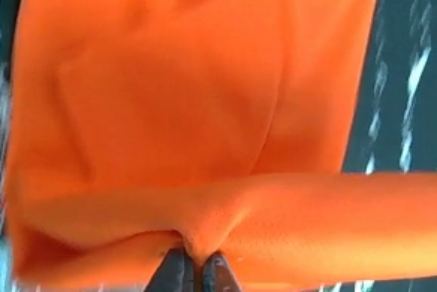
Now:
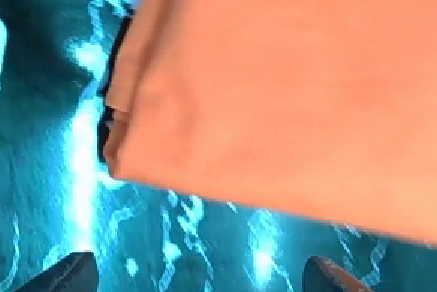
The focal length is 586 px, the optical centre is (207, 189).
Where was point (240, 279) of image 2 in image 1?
hidden
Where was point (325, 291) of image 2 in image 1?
on the gripper
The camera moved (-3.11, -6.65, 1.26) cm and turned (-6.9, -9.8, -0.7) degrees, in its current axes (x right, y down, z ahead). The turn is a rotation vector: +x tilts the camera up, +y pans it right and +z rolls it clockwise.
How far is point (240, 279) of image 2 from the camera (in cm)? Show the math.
Same point in image 1: hidden, so can't triangulate
Estimated depth ≈ 31.3 cm
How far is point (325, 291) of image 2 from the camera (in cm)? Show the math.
Same point in image 1: it moves with the camera, so can't triangulate
Estimated depth ≈ 12.3 cm
